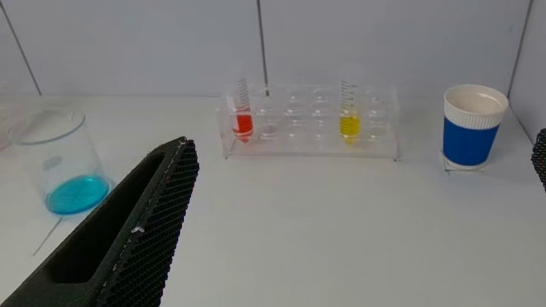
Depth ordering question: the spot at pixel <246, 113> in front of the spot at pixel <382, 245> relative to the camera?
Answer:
Nope.
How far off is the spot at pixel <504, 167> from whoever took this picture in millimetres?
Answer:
Around 549 mm.
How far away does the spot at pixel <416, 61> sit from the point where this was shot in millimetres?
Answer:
Around 683 mm.
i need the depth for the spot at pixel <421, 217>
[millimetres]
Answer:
Around 490 mm.
